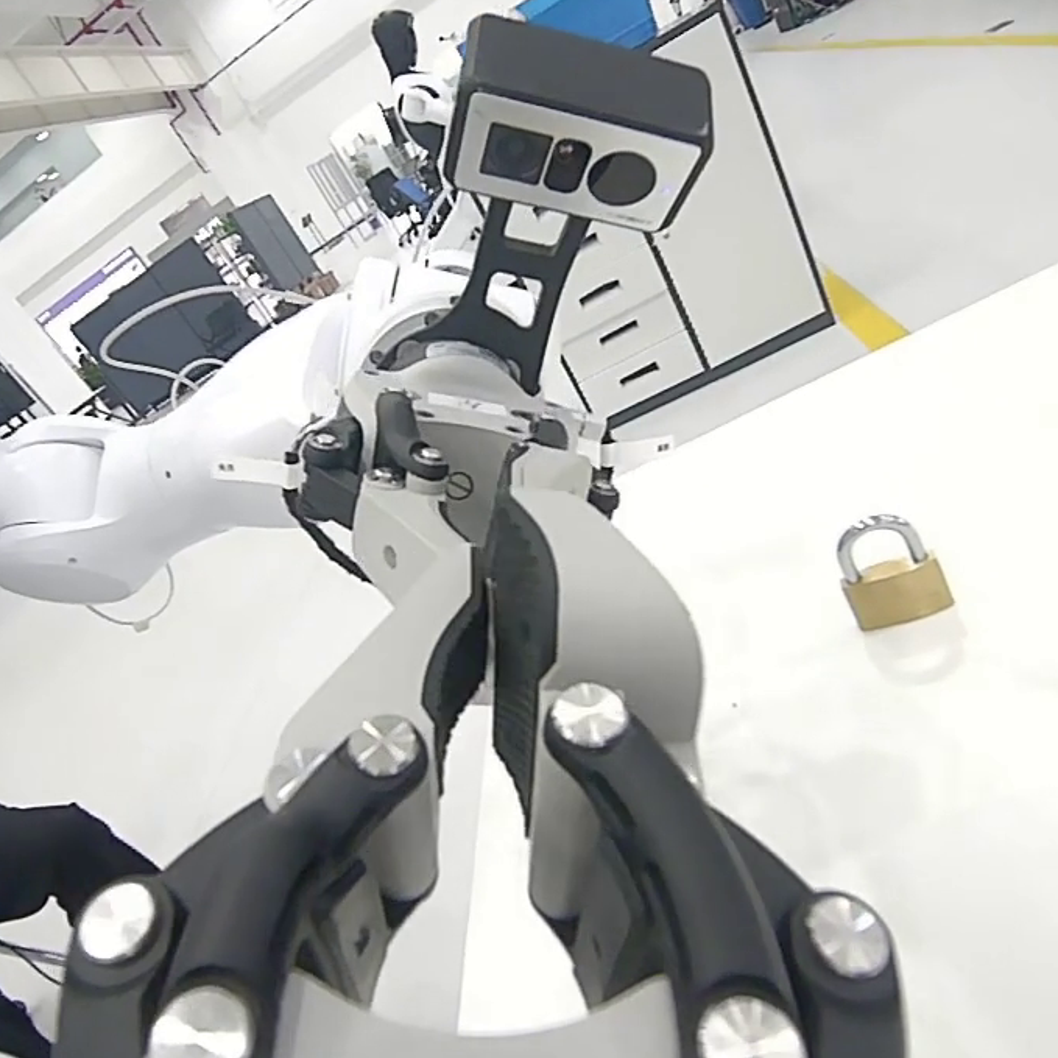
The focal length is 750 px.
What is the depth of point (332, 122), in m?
6.18
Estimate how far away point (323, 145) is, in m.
6.23
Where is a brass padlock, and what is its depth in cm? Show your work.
Position in the image: (895, 592)
Edge pixels: (843, 592), (928, 554)
Span in the image = sqrt((928 - 843)^2 + (592 - 554)^2) = 93 px
Real span: about 4.3 cm
Distance from the camera = focal length * real span / span in the image = 750 * 4.3 / 93 = 34.7 cm
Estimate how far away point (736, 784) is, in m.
0.36
